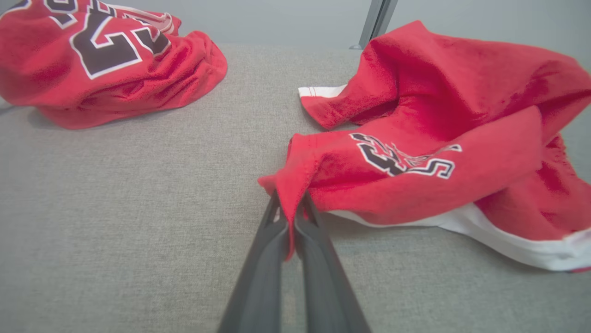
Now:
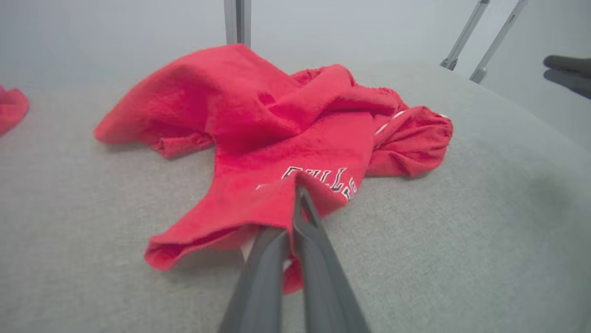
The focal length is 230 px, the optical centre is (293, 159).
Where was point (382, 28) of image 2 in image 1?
[538, 27]
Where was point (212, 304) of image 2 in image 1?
[423, 289]
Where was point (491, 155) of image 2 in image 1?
out of view
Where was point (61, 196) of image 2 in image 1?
[284, 155]
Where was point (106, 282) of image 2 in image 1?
[337, 243]
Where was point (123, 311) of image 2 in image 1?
[354, 272]
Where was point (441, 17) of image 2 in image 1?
out of view
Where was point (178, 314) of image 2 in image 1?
[397, 289]
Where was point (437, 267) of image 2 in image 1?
out of view
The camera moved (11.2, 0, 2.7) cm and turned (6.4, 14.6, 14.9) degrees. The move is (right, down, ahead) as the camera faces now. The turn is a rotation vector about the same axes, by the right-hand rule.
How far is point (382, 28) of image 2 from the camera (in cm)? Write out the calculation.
Match in image 1: (538, 27)
Lens distortion: too large to triangulate
Depth ≈ 79.3 cm
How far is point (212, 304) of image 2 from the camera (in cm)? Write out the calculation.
Match in image 1: (423, 289)
Lens distortion: small
Without the rotation = (423, 289) rotated by (-6.4, -14.6, -14.9) degrees = (389, 277)
Disparity in x = 389 - 212 = 177 px
Pixels from centre = 389 - 293 = 96 px
Depth = (focal length * move right - pixels from centre * move ahead) / disparity = (230 * 11.2 - 96 * 2.7) / 177 = (2576 - 259.2) / 177 = 2316.8 / 177 = 13.1 cm
